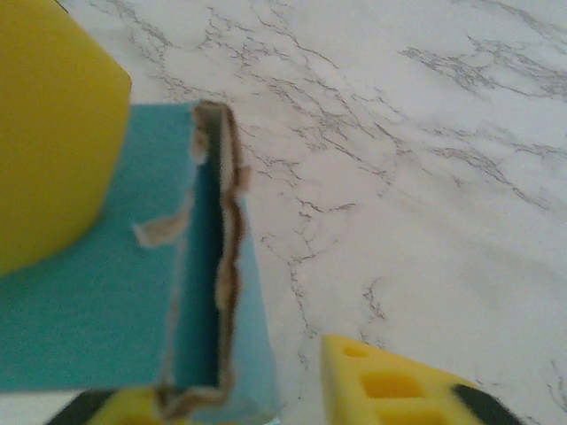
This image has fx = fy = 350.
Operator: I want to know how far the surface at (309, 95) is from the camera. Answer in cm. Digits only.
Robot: 22.4
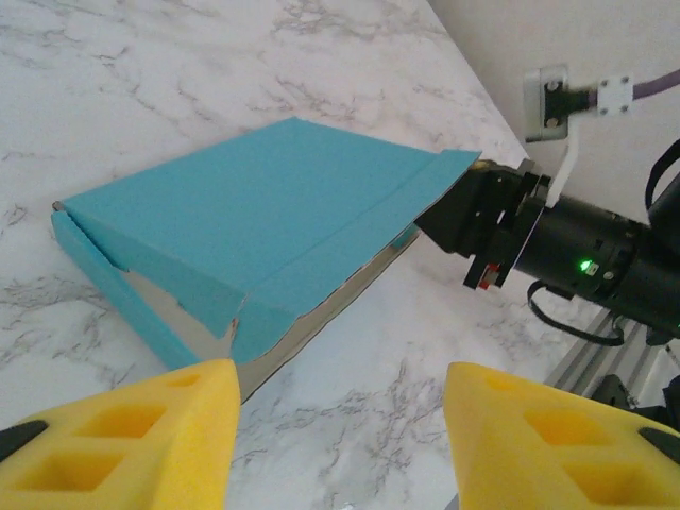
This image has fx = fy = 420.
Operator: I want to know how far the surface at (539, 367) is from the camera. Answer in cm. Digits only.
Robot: 41.6
